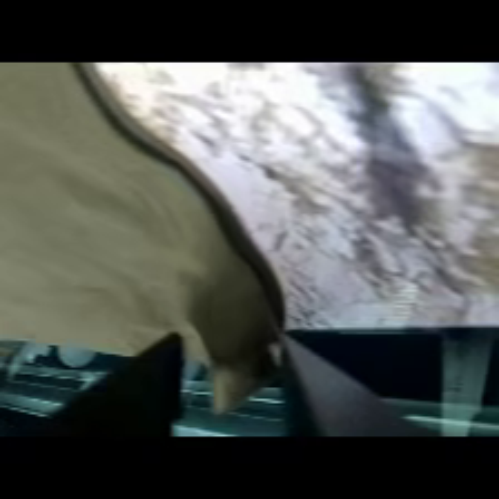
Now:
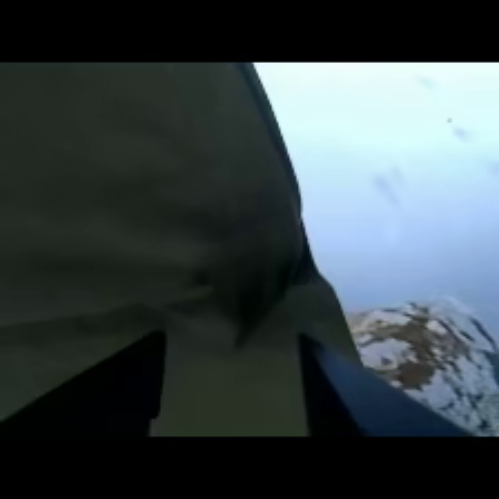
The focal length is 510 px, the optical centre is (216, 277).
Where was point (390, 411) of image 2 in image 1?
on the gripper
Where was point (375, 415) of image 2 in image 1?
on the gripper
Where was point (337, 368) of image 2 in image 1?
on the gripper
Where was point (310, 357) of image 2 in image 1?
on the gripper
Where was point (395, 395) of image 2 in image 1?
on the gripper
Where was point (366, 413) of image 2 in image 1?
on the gripper
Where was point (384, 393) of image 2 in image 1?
on the gripper
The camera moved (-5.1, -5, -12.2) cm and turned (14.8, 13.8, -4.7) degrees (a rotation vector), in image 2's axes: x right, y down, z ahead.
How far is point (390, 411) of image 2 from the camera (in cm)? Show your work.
Same point in image 1: it moves with the camera, so can't triangulate
Depth by eye ≈ 11.0 cm
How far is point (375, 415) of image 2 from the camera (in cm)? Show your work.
Same point in image 1: it moves with the camera, so can't triangulate
Depth by eye ≈ 10.8 cm
